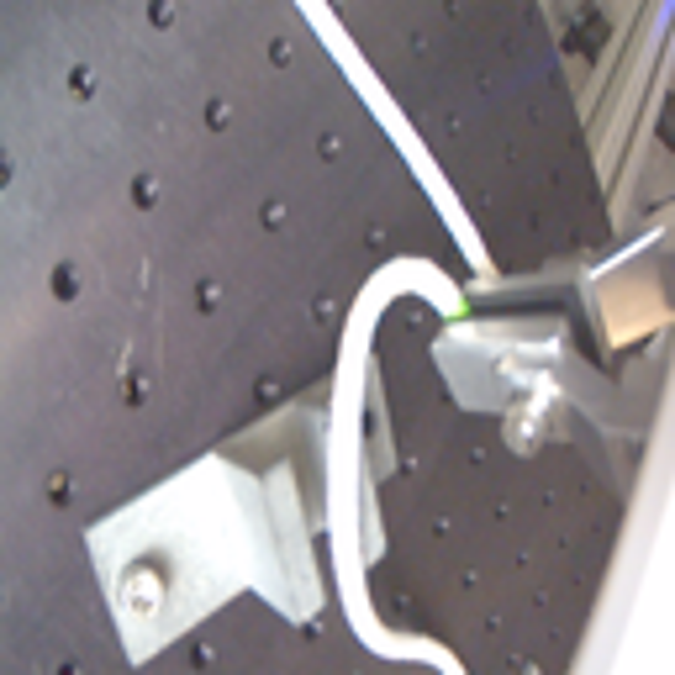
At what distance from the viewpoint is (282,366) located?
0.471ft

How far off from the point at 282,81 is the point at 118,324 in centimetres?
6.5

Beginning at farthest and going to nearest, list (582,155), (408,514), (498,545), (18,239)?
(582,155) > (498,545) > (408,514) > (18,239)

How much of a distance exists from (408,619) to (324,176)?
0.357ft

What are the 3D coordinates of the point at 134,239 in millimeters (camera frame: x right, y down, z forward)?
(-47, -17, 119)

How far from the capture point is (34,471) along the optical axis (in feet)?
0.347

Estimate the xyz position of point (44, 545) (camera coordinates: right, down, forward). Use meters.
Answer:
(-0.065, 0.034, 0.107)

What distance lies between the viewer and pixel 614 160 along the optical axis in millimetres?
303

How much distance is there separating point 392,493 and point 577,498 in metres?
0.120

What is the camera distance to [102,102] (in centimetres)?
11.4

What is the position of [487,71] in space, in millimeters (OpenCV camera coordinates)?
(55, -78, 197)

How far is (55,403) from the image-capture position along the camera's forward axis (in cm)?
10.9

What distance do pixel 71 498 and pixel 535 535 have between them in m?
0.180

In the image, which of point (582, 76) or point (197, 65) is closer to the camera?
point (197, 65)

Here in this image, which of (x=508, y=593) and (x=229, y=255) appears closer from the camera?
(x=229, y=255)

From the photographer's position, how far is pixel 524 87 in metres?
0.212

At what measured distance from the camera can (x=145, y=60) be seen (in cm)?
12.0

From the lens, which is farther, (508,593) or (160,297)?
(508,593)

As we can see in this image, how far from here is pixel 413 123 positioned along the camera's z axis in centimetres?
17.2

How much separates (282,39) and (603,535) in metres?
0.235

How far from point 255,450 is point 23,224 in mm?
68

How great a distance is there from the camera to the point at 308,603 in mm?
116

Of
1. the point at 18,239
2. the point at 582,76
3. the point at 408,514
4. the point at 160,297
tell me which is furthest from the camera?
the point at 582,76
